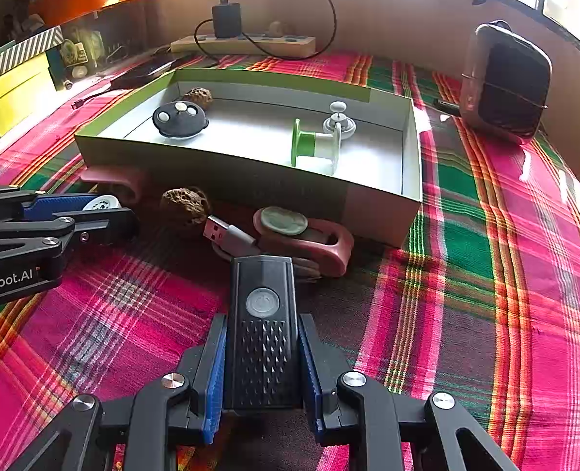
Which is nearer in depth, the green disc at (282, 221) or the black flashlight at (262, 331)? the black flashlight
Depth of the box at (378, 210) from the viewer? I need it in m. 0.15 meters
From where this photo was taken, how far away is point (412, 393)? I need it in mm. 108 millimeters
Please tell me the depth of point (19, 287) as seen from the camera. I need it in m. 0.07 meters
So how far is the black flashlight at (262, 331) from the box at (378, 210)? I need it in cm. 8 centimeters
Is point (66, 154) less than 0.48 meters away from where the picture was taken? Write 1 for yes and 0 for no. 1
